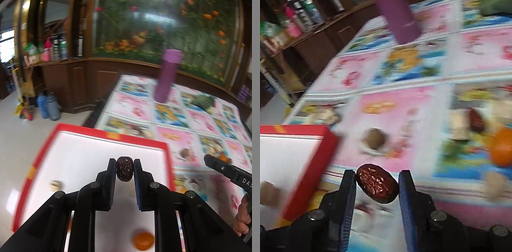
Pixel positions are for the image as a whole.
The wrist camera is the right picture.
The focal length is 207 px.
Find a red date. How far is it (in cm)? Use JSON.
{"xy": [377, 183], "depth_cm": 11.9}
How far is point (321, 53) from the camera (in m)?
1.544
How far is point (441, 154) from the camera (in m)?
0.185
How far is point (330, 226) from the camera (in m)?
0.075
